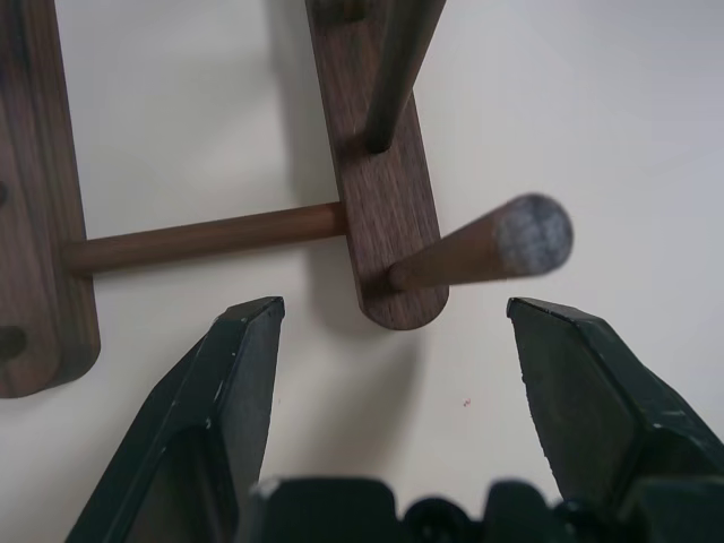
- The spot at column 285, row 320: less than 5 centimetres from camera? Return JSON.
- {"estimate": false}
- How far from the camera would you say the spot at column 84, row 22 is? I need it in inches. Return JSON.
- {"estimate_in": 5.0}
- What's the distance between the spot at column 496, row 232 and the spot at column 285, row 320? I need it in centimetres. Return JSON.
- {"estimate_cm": 8.5}
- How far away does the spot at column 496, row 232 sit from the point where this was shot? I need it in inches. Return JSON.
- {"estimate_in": 1.9}
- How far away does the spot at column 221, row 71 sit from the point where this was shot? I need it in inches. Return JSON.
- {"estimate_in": 5.2}
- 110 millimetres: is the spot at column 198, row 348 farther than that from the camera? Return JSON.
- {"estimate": false}
